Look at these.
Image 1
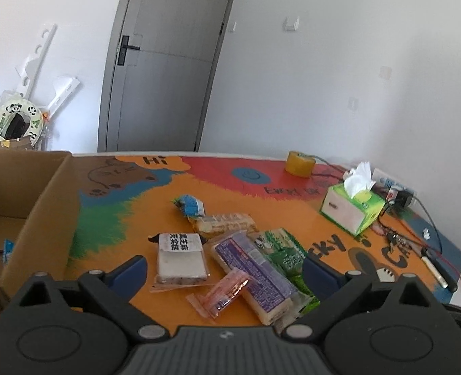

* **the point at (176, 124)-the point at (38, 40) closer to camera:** point at (38, 40)
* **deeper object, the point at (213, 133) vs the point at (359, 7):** point at (213, 133)
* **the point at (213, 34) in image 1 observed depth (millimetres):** 1779
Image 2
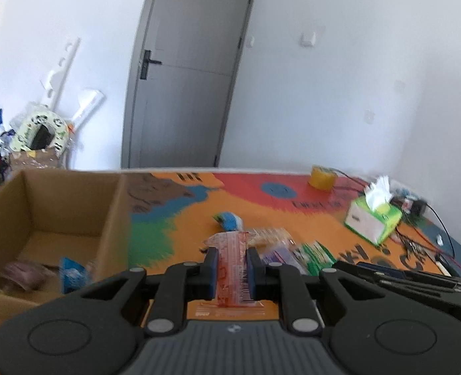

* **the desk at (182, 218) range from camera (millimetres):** 414
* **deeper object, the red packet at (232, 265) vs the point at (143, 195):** point at (143, 195)
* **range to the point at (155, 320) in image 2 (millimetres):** 61
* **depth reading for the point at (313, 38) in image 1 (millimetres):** 1062
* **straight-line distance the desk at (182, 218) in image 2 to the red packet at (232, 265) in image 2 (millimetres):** 289
